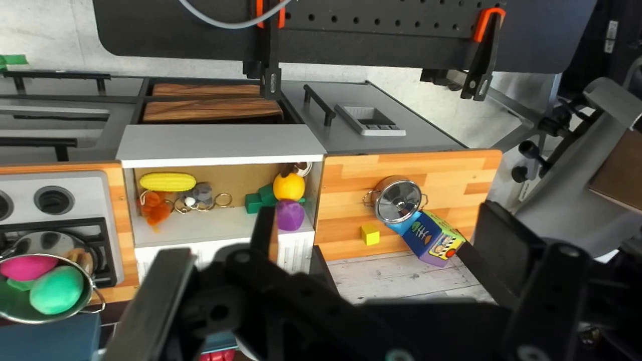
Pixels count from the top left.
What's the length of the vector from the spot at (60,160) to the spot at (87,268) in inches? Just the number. 6.6
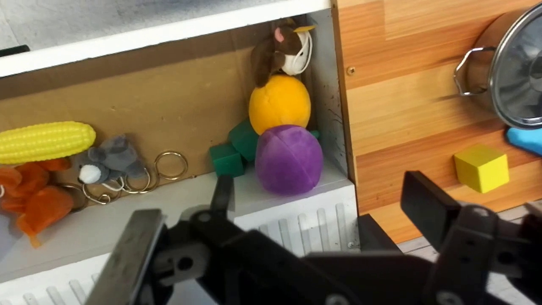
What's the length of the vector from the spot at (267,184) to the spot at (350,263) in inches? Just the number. 7.8
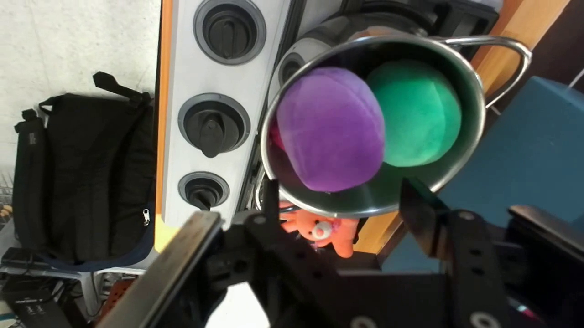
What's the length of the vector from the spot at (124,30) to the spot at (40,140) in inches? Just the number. 13.0
